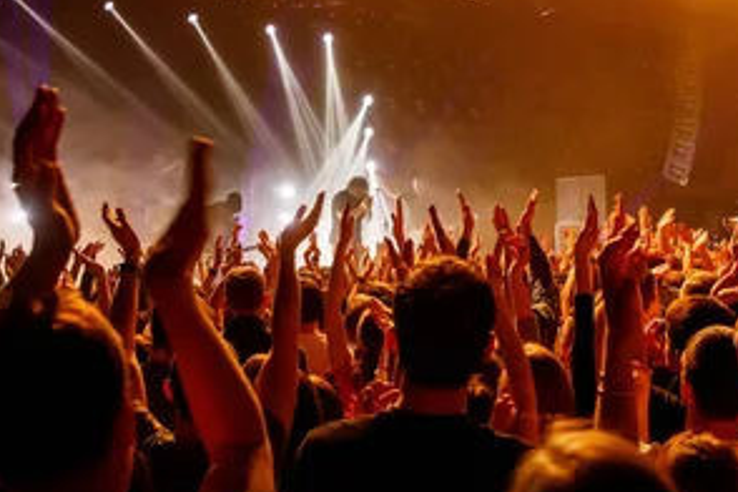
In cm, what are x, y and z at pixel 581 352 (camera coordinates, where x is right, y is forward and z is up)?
(67, 275, -33)

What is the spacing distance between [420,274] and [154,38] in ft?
57.1

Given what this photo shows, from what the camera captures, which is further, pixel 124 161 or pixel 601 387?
pixel 124 161

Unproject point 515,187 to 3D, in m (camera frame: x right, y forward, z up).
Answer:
(3.55, 21.04, 1.42)

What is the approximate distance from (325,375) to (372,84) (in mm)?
16654

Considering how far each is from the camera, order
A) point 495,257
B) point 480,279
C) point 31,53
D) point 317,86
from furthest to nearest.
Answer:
1. point 317,86
2. point 31,53
3. point 495,257
4. point 480,279

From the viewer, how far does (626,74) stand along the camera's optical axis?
19979 mm

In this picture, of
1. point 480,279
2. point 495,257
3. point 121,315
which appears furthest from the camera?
point 495,257

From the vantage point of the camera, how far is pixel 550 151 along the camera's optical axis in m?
20.7

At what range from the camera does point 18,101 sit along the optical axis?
17.1m

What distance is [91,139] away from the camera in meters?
18.0

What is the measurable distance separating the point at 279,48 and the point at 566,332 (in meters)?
16.6

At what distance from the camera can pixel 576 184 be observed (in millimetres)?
19069

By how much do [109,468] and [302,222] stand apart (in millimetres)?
1506

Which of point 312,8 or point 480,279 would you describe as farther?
point 312,8

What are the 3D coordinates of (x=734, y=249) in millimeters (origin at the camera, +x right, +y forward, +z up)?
(2614, 6166, -28)

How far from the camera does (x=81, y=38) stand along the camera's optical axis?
17466 mm

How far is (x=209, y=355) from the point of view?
1.70m

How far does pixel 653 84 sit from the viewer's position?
19781mm

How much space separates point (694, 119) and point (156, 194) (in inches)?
466

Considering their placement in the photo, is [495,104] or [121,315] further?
[495,104]

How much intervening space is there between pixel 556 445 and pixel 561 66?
20.0 meters

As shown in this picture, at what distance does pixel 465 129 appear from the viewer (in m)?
20.9
